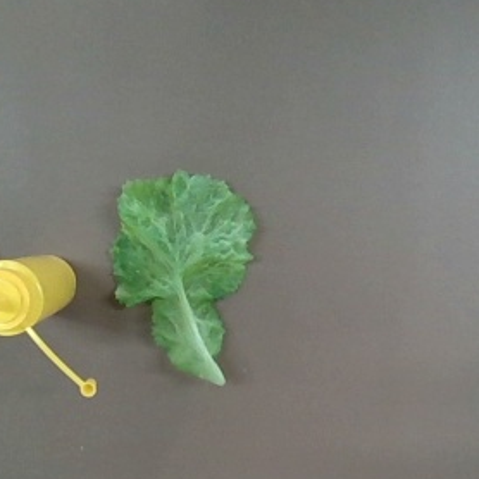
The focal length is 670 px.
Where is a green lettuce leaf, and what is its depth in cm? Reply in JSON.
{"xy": [183, 257], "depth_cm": 53.0}
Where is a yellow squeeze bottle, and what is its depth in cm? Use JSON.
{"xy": [14, 292], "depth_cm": 40.6}
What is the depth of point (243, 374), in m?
0.567
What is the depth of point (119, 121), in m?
0.534
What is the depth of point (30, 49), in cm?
52.5
